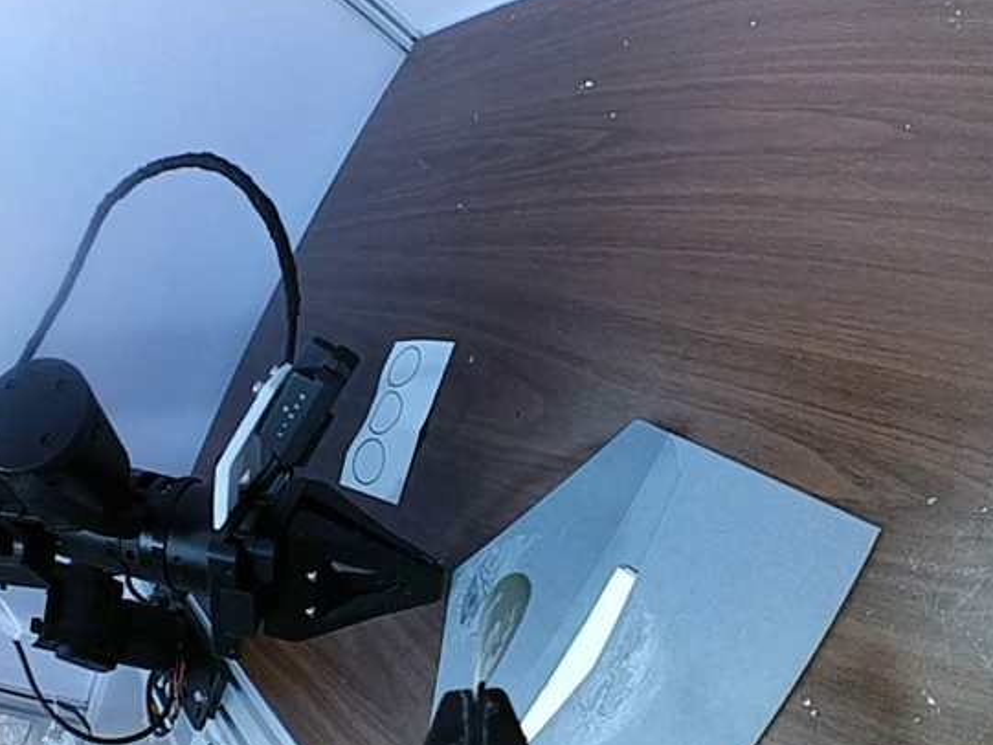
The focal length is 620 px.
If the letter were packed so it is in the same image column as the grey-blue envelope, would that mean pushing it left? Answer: No.
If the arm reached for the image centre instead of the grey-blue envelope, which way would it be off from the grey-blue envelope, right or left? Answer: Left.
